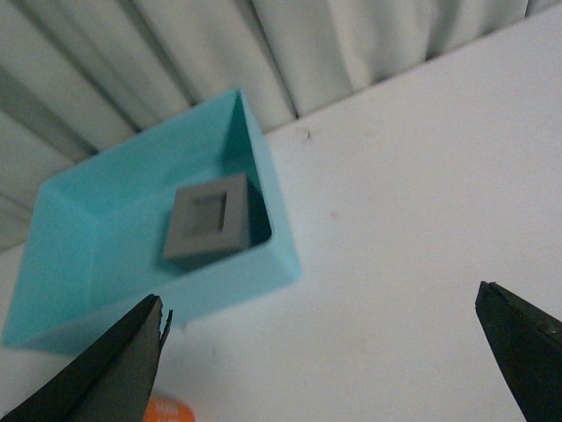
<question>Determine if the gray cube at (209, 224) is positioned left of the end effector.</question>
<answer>Yes.</answer>
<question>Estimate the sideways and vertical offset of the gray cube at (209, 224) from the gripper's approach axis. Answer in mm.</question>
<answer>Go 76 mm left and 154 mm down.</answer>
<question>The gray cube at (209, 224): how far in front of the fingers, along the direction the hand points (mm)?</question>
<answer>It's 280 mm.</answer>
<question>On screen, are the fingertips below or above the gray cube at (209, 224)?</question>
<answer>In the photo, the fingertips are below the gray cube at (209, 224).</answer>
